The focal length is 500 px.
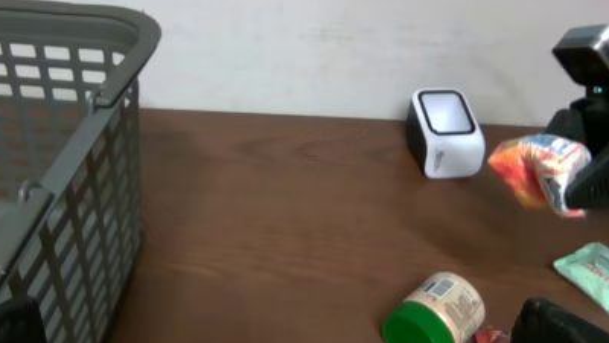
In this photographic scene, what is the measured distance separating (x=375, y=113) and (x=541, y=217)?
0.986ft

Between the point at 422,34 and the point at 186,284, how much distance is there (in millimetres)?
503

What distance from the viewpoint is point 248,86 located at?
0.80 m

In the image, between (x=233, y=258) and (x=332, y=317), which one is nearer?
(x=332, y=317)

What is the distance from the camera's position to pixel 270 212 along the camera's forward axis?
654mm

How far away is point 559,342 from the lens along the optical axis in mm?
83

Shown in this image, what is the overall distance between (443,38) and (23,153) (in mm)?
607

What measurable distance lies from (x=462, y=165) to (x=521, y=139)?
1.136 ft

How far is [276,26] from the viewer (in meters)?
0.74

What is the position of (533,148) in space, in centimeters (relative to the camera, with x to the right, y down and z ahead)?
(16.7, -1.7, 37.2)

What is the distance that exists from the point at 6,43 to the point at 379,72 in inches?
21.24

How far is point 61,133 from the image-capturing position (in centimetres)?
49.7

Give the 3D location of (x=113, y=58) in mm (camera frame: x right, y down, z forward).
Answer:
(-168, -99, 420)

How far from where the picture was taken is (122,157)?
413 mm

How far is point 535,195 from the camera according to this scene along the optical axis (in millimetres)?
388

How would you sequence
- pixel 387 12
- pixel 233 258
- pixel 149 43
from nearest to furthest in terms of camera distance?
pixel 149 43 < pixel 233 258 < pixel 387 12

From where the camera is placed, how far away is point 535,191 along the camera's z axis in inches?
15.16

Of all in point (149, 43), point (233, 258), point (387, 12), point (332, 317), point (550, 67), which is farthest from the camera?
point (550, 67)

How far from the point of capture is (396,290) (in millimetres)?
576

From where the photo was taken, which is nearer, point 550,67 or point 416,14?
point 416,14

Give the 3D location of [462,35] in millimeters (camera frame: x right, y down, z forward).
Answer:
(241, -209, 764)

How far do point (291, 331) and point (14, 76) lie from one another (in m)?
0.38

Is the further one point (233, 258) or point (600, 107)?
point (233, 258)
